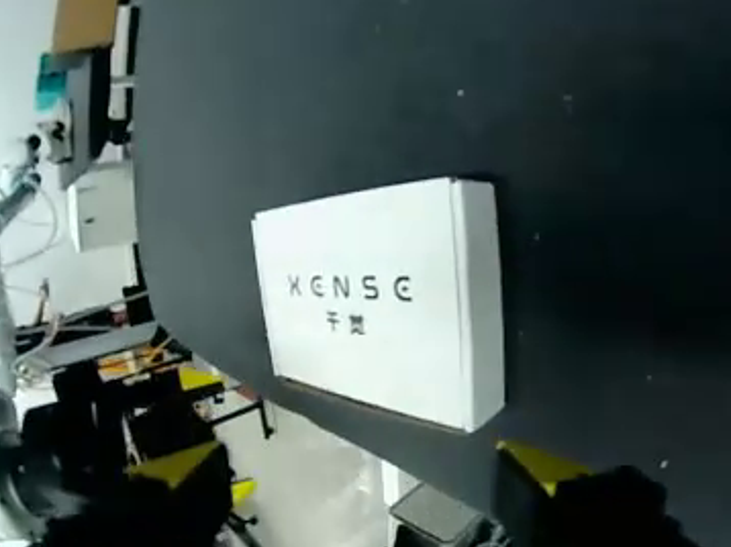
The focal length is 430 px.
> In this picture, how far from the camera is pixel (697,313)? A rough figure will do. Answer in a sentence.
The camera is 7 inches from pixel (697,313).
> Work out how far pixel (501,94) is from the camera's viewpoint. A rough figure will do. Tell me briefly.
Depth: 9 inches.
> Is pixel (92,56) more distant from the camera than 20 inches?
yes
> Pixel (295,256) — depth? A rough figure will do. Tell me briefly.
Close to 13 inches.
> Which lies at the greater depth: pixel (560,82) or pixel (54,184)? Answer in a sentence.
That would be pixel (54,184).
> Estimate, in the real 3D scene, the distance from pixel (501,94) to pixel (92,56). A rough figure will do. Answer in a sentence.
My estimate is 53 inches.
